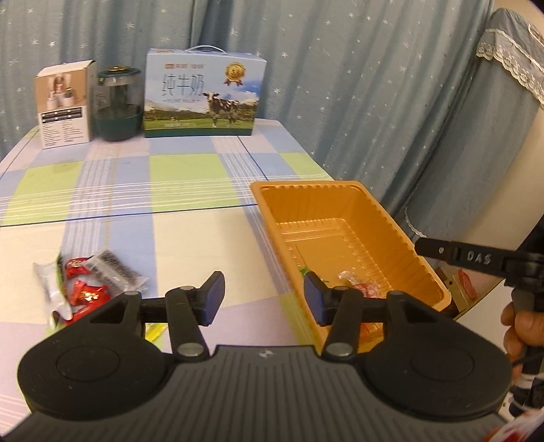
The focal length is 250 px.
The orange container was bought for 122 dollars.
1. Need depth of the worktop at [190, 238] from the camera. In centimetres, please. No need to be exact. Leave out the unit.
35
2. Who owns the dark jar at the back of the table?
I can't tell who owns it from the photo.
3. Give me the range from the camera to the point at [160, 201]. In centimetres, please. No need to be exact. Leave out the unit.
39
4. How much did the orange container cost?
It cost 122 dollars.
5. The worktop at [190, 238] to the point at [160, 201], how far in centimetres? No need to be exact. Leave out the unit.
10
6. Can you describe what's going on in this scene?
A table with a striped cloth holds a group of small packets and other little items on the left, and an orange open container with a few things inside on the right. Cartons and a dark jar stand along the back, in front of a window with grey curtains. Black gripper parts fill the bottom of the view, and a hand holds another black device at the right edge.
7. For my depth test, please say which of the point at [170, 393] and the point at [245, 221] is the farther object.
point at [245, 221]
